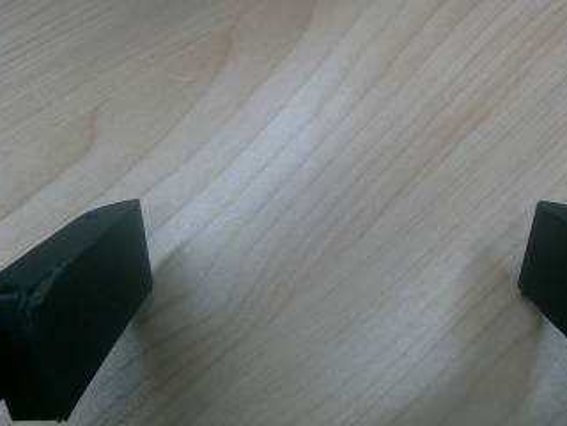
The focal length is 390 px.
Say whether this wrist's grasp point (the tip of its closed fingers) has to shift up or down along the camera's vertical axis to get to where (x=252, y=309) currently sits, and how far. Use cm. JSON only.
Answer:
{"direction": "down", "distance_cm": 2.2}

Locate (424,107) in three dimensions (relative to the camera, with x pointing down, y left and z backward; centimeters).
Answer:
(-3.3, -4.4, -11.9)

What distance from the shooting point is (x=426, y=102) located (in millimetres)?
119

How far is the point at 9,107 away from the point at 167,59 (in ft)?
0.17

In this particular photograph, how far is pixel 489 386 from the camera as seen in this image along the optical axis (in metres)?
0.09

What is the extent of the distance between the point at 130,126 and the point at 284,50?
0.06m

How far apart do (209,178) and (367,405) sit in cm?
7.1

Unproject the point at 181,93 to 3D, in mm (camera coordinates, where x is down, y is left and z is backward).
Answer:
(-38, 33, -125)

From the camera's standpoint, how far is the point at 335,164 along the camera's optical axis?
0.365ft

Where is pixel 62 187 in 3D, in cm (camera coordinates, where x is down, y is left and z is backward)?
(-0.7, 6.3, -11.2)

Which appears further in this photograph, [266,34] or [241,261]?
[266,34]

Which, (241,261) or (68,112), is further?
(68,112)

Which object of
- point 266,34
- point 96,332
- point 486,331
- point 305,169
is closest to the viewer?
point 96,332

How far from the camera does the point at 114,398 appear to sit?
88mm

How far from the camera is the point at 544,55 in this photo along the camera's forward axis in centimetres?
12.6

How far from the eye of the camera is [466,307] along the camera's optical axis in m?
0.09

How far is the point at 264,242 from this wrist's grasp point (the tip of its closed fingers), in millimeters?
23

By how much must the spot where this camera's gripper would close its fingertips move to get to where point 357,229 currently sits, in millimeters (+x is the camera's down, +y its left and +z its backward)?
(2, -4, 9)

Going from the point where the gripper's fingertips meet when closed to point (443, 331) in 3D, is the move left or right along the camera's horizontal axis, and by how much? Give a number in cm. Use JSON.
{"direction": "right", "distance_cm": 2.3}

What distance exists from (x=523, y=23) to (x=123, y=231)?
14.8 centimetres

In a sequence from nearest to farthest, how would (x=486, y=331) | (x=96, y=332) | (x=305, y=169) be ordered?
(x=96, y=332) → (x=486, y=331) → (x=305, y=169)

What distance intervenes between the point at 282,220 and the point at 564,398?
0.08 metres

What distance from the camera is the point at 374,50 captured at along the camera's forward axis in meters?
0.13

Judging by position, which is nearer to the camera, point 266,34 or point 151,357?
point 151,357

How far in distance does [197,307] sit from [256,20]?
10.2 cm

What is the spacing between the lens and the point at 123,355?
9.2 cm

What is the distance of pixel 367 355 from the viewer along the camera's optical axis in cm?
8.9
